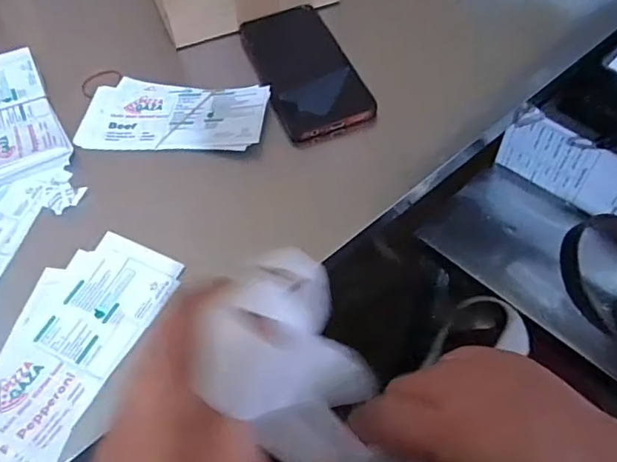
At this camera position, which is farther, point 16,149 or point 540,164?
point 540,164

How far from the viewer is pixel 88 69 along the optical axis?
522mm

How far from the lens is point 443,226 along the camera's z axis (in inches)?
24.94

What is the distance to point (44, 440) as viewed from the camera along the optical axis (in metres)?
0.320

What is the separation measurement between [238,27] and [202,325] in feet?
1.290

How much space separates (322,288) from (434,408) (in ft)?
0.237

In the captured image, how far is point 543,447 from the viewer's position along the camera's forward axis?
0.223 metres

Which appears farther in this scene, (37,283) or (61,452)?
(37,283)

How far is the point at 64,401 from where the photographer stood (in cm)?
33.5

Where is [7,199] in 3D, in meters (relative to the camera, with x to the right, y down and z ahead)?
(-0.241, -0.025, 0.432)

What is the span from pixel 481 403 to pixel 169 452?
0.130 m

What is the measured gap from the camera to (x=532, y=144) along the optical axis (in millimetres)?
625

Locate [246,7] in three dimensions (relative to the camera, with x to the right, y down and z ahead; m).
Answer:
(-0.059, -0.215, 0.522)

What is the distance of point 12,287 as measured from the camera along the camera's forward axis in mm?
385

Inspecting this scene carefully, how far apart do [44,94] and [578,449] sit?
49.4 cm

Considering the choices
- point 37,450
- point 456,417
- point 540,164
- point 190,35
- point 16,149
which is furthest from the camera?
point 540,164

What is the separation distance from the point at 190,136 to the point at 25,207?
142 millimetres

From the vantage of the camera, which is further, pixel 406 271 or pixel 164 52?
pixel 406 271

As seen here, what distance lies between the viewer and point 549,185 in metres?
0.638

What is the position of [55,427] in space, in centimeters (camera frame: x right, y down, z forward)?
(-15.2, 11.8, 32.5)

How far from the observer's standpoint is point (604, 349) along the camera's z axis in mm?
524

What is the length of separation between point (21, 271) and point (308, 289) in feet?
0.836

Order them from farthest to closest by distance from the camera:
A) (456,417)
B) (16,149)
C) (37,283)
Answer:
1. (16,149)
2. (37,283)
3. (456,417)
